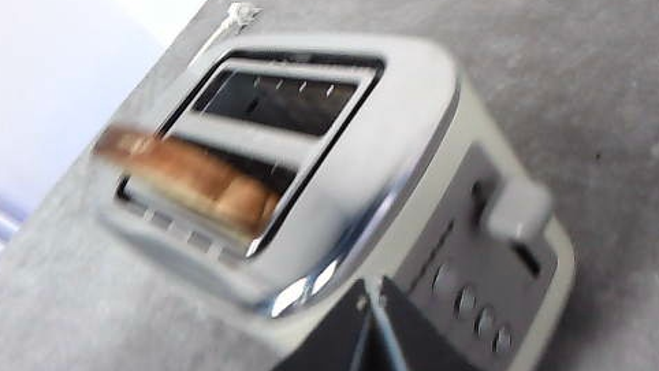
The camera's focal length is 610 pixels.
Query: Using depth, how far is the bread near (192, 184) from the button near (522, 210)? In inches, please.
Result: 5.9 inches
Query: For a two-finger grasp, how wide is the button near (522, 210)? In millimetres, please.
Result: 23 millimetres
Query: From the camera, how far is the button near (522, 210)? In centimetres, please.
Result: 25.7 centimetres
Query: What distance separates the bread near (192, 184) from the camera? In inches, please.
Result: 11.2 inches
